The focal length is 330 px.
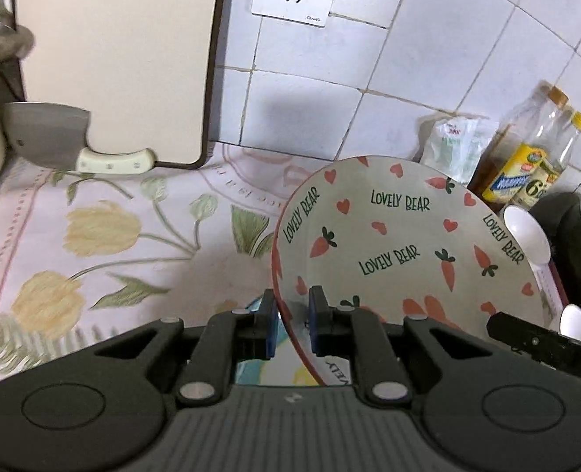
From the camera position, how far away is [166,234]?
36.1 centimetres

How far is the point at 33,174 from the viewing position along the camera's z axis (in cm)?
35.3

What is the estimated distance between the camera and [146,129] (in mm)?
371

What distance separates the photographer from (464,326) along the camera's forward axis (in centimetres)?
18.8

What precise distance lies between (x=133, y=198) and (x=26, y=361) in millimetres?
237

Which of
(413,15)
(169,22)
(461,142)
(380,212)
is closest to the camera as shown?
(380,212)

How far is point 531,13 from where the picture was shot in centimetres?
27.1

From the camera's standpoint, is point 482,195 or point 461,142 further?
point 482,195

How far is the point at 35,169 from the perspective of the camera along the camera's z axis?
359mm

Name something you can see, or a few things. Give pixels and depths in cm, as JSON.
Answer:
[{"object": "cutting board", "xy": [120, 48], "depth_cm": 29.0}, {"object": "cleaver", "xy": [49, 134], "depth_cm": 33.9}, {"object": "cream plate", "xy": [397, 233], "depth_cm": 22.2}, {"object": "floral tablecloth", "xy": [80, 255], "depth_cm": 31.8}]

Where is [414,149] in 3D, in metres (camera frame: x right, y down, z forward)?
(0.197, -0.136, 0.485)

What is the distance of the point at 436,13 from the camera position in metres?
0.30

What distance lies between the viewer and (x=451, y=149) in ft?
1.41

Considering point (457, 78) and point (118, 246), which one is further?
point (457, 78)

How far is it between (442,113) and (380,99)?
0.341 ft

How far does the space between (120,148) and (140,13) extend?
18.2 centimetres

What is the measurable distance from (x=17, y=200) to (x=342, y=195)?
411 millimetres

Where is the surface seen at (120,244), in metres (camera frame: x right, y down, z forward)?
(-0.193, 0.012, 0.340)
